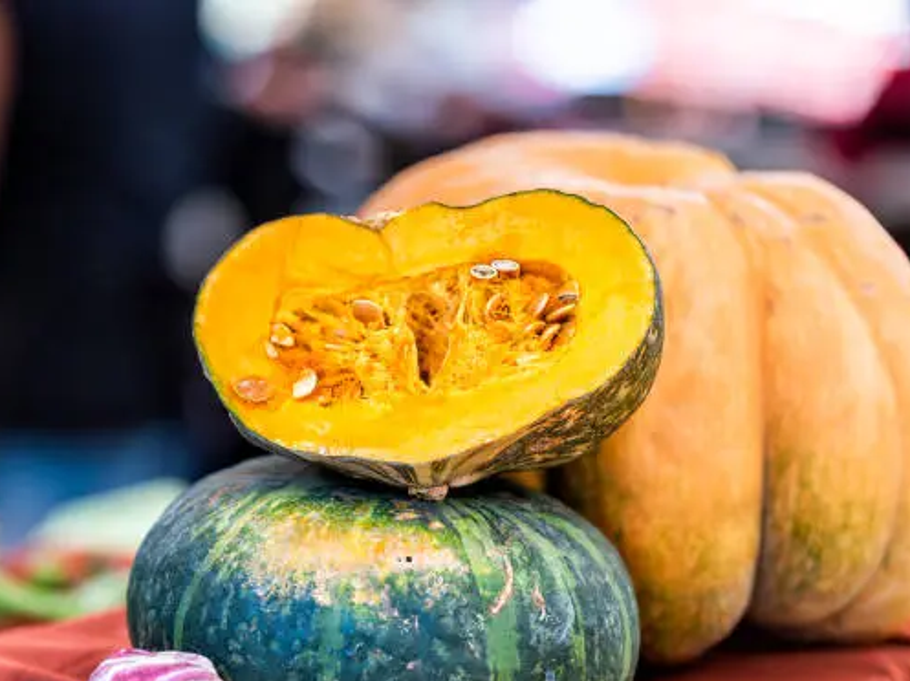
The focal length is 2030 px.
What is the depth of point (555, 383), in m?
0.738
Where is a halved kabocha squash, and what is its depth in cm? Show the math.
Pixel: (436, 337)
Edge pixels: (198, 348), (660, 323)
Span in pixels = √((660 - 198)² + (348 - 323)²) = 463 px
True span ≈ 17.5 cm
Distance = focal length × true span / span in pixels = 2030 × 17.5 / 463 = 76.7 cm
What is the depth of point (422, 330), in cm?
78.2
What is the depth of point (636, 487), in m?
0.865
